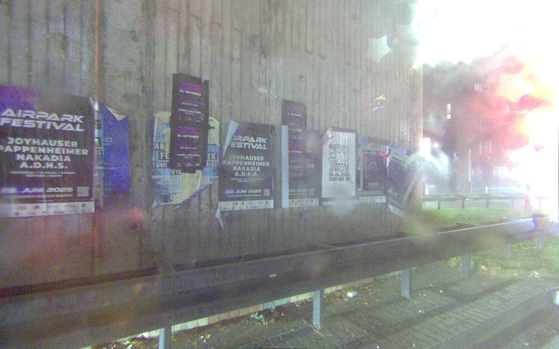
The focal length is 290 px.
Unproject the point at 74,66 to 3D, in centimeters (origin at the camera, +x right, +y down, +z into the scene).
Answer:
(-152, -78, 210)

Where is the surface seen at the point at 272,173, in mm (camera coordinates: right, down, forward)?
(-94, -33, 3018)

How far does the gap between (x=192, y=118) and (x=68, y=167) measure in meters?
0.99

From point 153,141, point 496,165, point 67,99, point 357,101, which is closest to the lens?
point 67,99

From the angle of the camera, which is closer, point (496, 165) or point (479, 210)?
point (479, 210)

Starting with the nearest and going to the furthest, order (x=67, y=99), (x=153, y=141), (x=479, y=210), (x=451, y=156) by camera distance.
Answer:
(x=67, y=99) → (x=153, y=141) → (x=479, y=210) → (x=451, y=156)

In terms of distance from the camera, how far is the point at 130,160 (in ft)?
7.69

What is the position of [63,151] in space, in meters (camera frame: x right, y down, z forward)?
(-1.58, -0.17, 2.08)

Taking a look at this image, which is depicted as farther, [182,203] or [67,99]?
[182,203]

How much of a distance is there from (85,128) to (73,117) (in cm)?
12

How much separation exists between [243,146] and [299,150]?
0.69 metres

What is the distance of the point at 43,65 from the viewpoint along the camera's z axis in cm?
200

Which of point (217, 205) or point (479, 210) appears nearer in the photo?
point (217, 205)

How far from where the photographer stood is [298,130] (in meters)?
3.19

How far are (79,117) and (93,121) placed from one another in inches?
3.6

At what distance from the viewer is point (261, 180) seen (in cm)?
292

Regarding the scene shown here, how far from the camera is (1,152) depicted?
74.2 inches

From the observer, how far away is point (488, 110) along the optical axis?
157ft

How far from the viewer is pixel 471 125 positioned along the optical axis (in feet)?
147

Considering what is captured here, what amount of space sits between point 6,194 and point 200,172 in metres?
1.31

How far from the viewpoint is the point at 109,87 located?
88.3 inches

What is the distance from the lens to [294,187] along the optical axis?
10.3 feet

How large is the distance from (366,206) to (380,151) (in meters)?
0.76
